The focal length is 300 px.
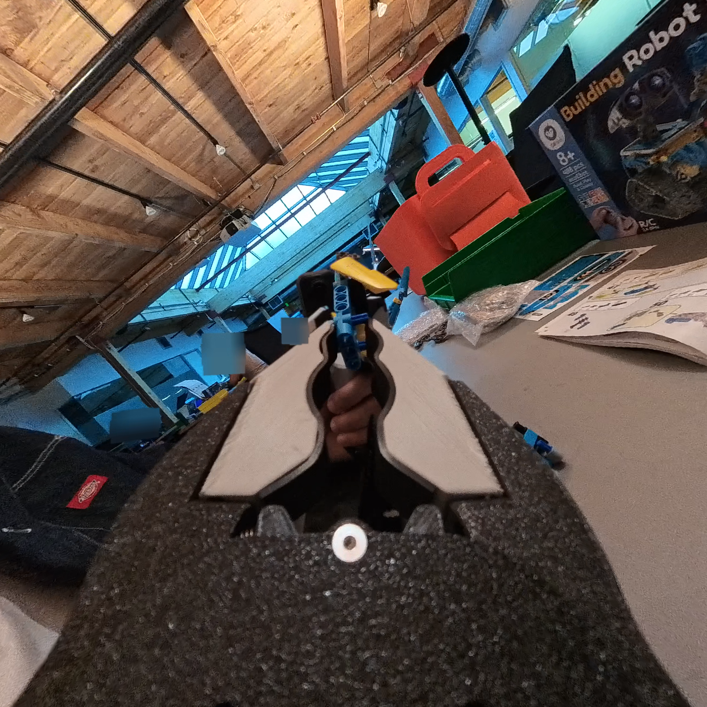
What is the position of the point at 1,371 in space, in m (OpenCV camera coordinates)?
(-5.592, 0.284, 4.709)

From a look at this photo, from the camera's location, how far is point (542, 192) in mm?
942

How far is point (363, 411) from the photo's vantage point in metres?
0.262

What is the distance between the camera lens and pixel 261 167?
4.695m

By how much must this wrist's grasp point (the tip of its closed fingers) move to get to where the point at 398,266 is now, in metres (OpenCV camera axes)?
(0.160, -0.289, 0.884)

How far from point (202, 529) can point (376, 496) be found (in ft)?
0.753

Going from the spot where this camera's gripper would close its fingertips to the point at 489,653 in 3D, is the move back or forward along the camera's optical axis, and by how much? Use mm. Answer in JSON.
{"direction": "back", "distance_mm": 112}

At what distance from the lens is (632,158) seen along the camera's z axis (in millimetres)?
371

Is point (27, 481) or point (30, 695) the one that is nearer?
point (30, 695)

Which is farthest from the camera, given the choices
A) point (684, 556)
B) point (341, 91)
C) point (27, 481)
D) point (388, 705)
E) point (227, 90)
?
point (341, 91)

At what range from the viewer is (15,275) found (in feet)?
11.682

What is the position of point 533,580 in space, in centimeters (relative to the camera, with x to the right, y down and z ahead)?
(2.8, 3.6, 4.7)

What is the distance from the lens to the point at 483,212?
72.8 cm

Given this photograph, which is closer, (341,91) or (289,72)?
(289,72)

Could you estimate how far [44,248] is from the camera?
3471 mm

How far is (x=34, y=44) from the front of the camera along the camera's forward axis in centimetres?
204.5

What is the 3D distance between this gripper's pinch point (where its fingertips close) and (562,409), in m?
0.204

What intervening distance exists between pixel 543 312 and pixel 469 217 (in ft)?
1.378

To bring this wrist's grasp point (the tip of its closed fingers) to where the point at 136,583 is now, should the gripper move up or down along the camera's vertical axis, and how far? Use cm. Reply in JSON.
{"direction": "down", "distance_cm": 5.4}

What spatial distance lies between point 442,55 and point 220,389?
3.950m

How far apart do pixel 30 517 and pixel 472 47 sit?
23.376ft

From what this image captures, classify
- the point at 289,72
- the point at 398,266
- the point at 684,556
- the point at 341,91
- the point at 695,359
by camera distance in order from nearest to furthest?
the point at 684,556 → the point at 695,359 → the point at 398,266 → the point at 289,72 → the point at 341,91

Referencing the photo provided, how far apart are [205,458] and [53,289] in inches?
224.04

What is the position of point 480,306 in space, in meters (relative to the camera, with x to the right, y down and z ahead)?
(0.197, -0.073, 0.460)

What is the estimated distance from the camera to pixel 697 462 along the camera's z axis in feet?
0.513

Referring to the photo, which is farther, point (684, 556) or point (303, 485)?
point (684, 556)

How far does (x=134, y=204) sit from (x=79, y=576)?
4.941 m
